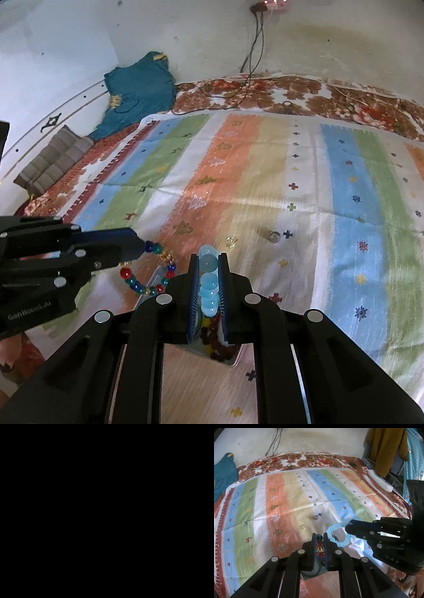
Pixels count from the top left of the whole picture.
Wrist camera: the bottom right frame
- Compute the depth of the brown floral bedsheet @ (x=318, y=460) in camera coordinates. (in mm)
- 774 mm
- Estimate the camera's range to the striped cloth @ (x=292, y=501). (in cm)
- 40.3 cm
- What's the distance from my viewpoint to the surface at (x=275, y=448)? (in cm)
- 61.8 cm
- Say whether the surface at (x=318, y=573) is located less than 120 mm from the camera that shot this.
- no
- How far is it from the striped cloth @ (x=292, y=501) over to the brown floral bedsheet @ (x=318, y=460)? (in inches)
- 24.6 in
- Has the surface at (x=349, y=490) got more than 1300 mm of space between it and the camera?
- no
